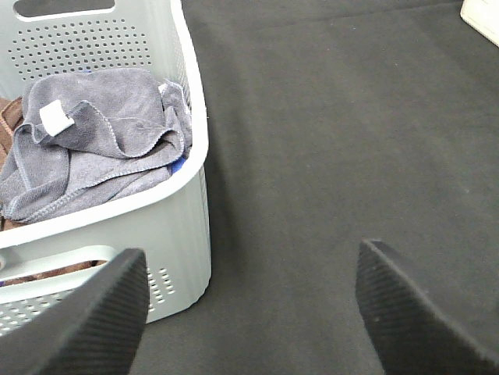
- Which way is the grey basket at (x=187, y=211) from the gripper, left or right?
= left
- Test item: indicate whether the small white tag is located left or right of the gripper.
= left
